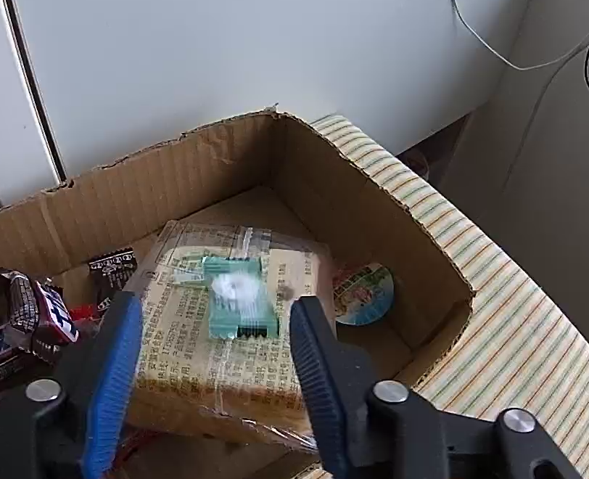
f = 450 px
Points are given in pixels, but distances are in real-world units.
point x=402, y=435–point x=88, y=422 distance: 5 cm
depth of point x=249, y=357: 15 cm
depth reading for point x=88, y=422: 7 cm
